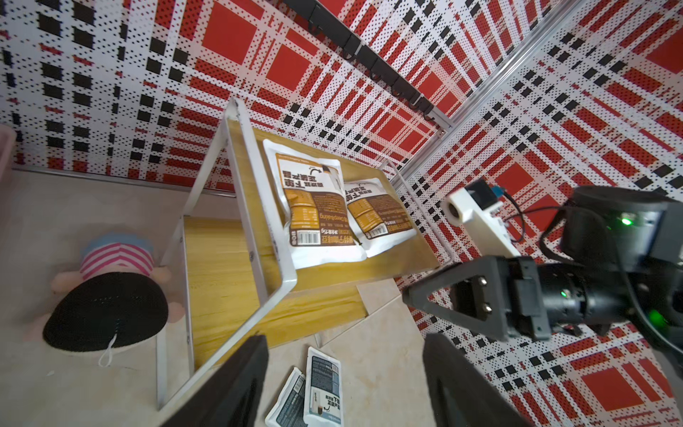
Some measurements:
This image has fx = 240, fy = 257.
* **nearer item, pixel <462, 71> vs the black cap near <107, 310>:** the black cap near <107, 310>
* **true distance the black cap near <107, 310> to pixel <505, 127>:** 37 in
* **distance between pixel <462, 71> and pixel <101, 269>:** 34 in
